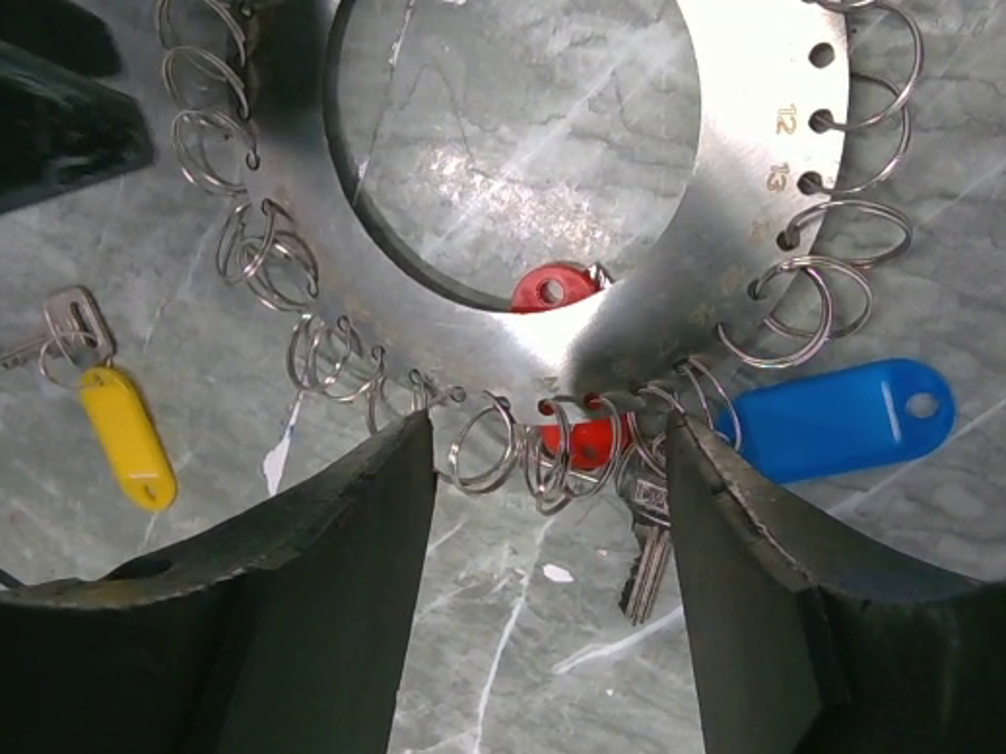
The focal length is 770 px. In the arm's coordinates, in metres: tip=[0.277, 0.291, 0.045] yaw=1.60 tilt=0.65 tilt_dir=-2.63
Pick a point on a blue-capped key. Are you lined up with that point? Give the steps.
Blue-capped key: pixel (880, 414)
Where the gripper would land if lowered vertically: (596, 376)
Offset right in the picture ≈ 0.061 m
Offset up in the picture ≈ -0.001 m
Picture right, in the arm's axes = (cos(yaw), sin(yaw)) = (cos(1.60), sin(1.60)) = (-0.029, 1.000)
Picture up, in the arm's axes = (-sin(yaw), cos(yaw)) = (-1.000, -0.029)
Move = offset right · picture right + offset up · picture up = 0.061 · (-0.029, 1.000) + (-0.001) · (-1.000, -0.029) = (-0.001, 0.061) m
Target = tip + move = (0.277, 0.291) + (-0.001, 0.061) = (0.276, 0.352) m
Distance to move = √((-0.001)² + 0.061²) = 0.061 m
Lined up (within 0.02 m)? 0.061 ≥ 0.02, so no
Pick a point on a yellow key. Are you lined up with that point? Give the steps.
Yellow key: pixel (113, 401)
Where the gripper would land if lowered vertically: (596, 376)
Offset right in the picture ≈ -0.151 m
Offset up in the picture ≈ -0.024 m
Picture right, in the arm's axes = (cos(yaw), sin(yaw)) = (cos(1.60), sin(1.60)) = (-0.029, 1.000)
Picture up, in the arm's axes = (-sin(yaw), cos(yaw)) = (-1.000, -0.029)
Move = offset right · picture right + offset up · picture up = -0.151 · (-0.029, 1.000) + (-0.024) · (-1.000, -0.029) = (0.028, -0.150) m
Target = tip + move = (0.277, 0.291) + (0.028, -0.150) = (0.305, 0.141) m
Distance to move = √(0.028² + (-0.150)²) = 0.153 m
Lined up (within 0.02 m)? 0.153 ≥ 0.02, so no
